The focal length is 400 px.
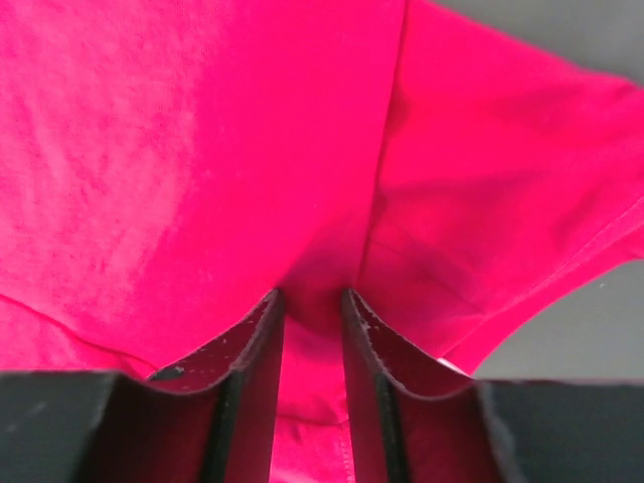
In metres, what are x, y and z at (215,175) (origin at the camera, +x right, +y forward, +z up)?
(-0.036, 0.135, 0.024)

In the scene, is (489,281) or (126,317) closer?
(489,281)

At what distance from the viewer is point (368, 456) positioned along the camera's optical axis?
0.074 meters

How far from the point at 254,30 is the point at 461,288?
0.349 feet

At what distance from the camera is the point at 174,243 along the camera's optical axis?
0.143m

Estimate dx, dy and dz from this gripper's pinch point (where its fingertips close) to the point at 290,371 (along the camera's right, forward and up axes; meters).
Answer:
(-0.009, 0.003, -0.029)

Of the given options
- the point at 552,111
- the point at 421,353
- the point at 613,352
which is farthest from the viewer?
the point at 613,352

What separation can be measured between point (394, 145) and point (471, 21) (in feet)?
0.134

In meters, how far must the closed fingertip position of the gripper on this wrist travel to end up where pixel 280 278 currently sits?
0.015

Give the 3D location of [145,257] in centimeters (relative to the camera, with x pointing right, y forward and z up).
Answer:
(-6.6, 14.6, -0.5)

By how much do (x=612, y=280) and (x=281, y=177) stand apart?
0.122 m

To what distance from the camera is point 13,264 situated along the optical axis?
0.150m

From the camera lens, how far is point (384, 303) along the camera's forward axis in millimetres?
141

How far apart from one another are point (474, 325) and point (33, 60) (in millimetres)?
175

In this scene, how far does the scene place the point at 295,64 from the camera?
0.122 metres

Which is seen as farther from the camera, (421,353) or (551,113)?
(551,113)

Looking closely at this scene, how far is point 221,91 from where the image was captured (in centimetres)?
12.7

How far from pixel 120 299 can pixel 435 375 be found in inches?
5.01

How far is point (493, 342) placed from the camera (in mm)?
148

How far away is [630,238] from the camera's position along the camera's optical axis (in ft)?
0.419

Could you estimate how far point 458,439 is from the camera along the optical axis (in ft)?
0.126

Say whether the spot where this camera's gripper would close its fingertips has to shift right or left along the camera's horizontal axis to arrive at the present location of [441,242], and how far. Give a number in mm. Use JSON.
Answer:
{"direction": "right", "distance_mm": 44}

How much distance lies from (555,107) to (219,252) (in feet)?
0.389

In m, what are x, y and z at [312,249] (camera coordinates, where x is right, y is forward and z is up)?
(-0.003, 0.137, -0.001)

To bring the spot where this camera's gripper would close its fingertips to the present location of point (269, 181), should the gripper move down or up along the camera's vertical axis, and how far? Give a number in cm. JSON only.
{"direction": "up", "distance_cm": 4.2}

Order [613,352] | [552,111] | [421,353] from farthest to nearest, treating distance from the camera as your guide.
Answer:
1. [613,352]
2. [552,111]
3. [421,353]
